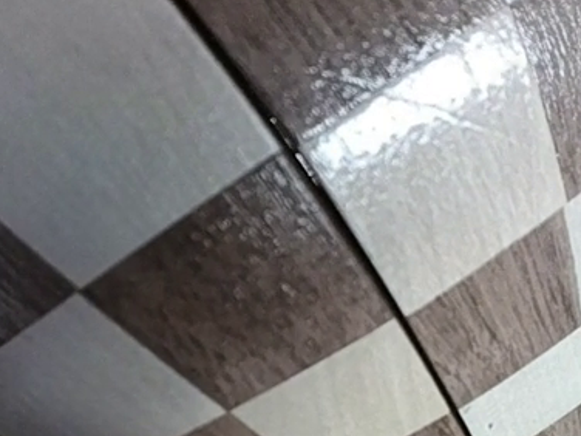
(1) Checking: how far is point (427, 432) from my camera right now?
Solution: 3.6 inches.
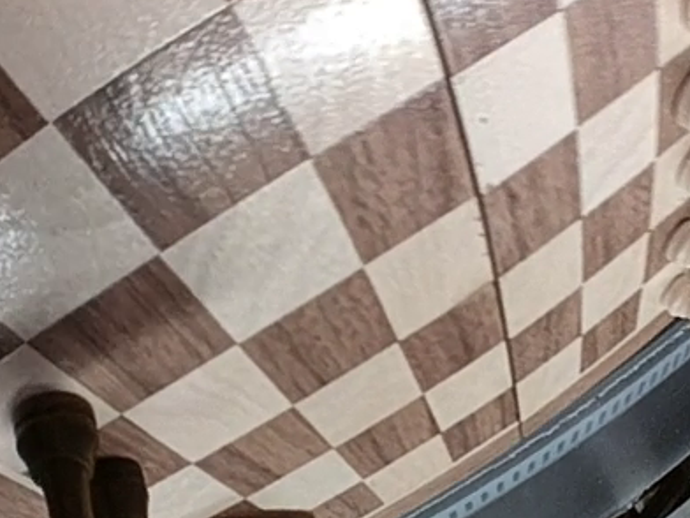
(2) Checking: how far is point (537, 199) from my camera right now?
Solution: 5.3 inches.
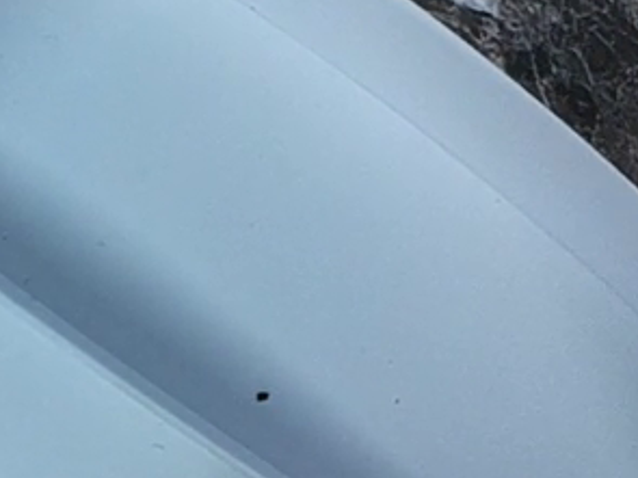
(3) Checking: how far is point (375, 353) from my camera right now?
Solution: 6.0 inches.
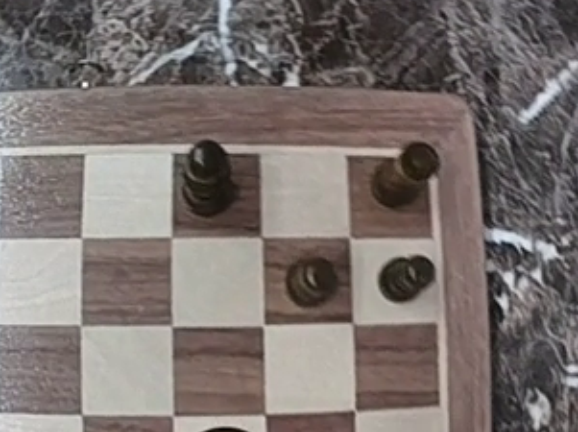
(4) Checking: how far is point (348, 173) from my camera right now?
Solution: 9.2 inches.
